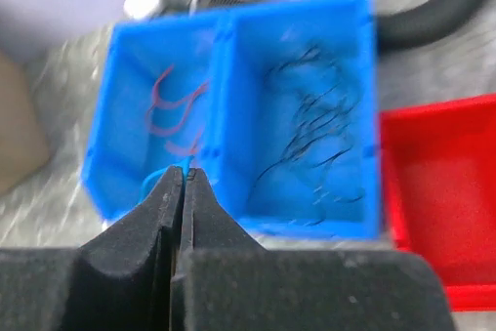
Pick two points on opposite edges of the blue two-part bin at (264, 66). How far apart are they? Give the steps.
Real size ≈ 30.1 cm
Edges: (94, 123), (376, 113)
Size in pixels = √((376 − 94)² + (123 − 113)²) = 282 px
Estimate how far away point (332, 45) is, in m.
0.497
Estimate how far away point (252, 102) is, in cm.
51.3
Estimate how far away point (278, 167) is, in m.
0.498
